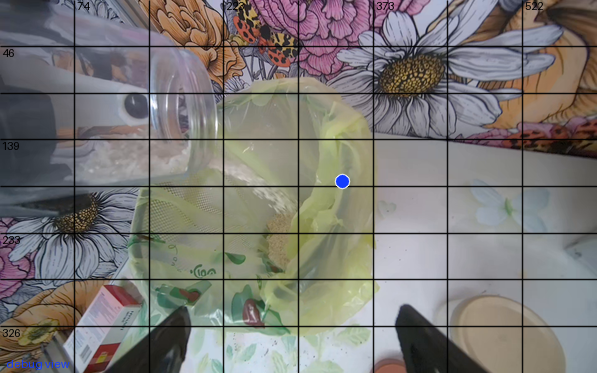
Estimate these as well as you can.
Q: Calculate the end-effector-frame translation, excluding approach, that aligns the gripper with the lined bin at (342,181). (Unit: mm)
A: right: 36 millimetres, up: 25 millimetres
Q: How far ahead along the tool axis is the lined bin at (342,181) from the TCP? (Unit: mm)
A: 86 millimetres
